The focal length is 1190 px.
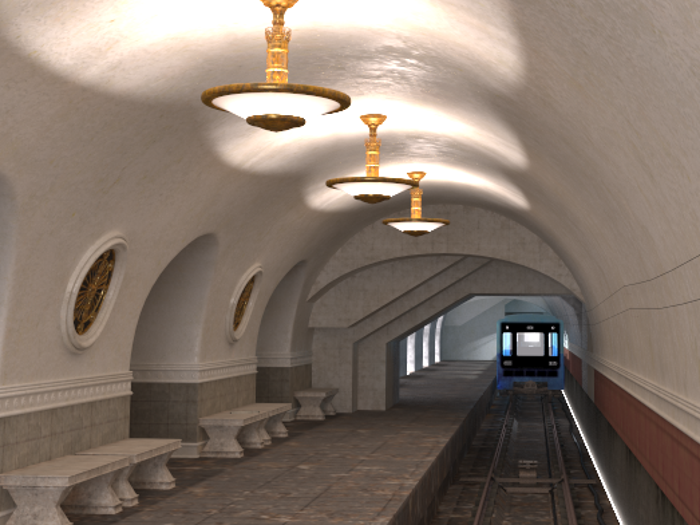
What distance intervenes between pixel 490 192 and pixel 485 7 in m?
11.6

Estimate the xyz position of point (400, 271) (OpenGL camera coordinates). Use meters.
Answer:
(1.00, -0.17, -23.21)

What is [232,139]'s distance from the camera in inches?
480

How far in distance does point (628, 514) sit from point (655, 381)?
531cm

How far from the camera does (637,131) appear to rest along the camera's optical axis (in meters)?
6.64

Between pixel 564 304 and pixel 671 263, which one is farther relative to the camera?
pixel 564 304

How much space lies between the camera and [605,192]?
9670 millimetres

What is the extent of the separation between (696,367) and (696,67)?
3.92 metres

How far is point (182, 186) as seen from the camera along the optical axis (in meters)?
12.5

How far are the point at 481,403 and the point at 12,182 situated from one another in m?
21.6

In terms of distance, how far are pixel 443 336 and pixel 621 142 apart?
52.7 meters

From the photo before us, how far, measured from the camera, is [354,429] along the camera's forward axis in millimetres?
20260

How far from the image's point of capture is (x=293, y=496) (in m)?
12.5

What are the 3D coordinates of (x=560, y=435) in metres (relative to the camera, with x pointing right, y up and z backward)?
(5.18, -4.26, -29.24)

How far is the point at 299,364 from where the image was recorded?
74.5 feet

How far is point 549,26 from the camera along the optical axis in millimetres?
6389

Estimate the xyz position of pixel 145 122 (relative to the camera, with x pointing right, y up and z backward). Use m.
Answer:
(-1.75, 1.20, -10.24)

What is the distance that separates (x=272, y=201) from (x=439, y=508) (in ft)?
18.8

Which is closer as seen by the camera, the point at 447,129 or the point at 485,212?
the point at 447,129

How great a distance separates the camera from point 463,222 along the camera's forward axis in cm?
2218

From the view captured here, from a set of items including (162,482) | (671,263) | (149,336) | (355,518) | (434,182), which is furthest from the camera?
(434,182)

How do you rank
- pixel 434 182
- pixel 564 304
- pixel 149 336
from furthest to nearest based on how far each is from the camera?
pixel 564 304 > pixel 434 182 > pixel 149 336

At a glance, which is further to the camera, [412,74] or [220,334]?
[220,334]
